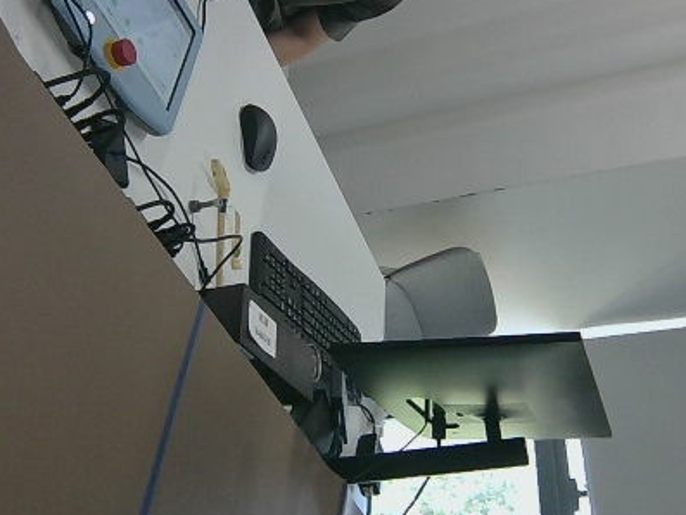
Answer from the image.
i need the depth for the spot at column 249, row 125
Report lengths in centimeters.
122.8 cm
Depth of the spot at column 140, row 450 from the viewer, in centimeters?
68.1 cm
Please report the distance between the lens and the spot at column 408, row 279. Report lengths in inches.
94.3 in
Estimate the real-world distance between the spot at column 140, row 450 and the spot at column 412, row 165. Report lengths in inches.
76.8 in
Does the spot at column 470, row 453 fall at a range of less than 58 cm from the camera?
no
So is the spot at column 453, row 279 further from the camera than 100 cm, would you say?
yes
